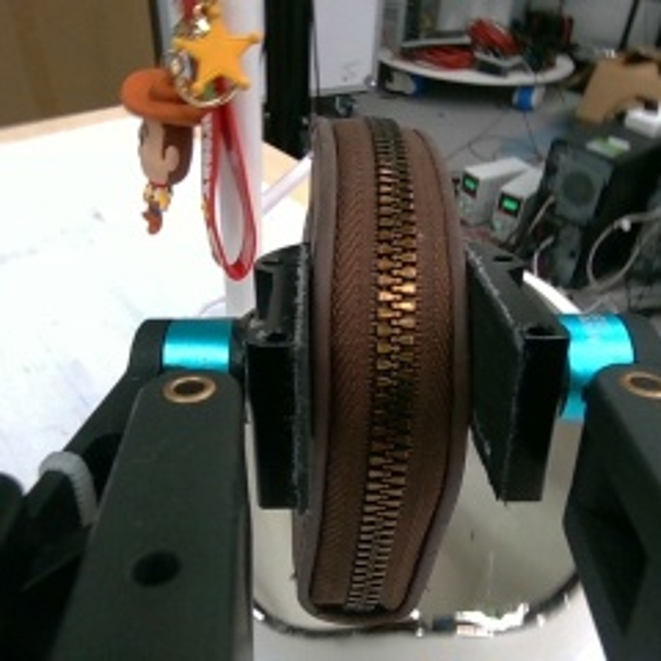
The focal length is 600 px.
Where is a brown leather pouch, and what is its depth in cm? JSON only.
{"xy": [389, 397], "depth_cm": 9.4}
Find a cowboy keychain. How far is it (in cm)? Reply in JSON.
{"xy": [207, 81], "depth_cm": 20.7}
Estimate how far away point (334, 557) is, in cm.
10.9
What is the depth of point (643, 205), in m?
1.496
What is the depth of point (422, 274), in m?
0.097
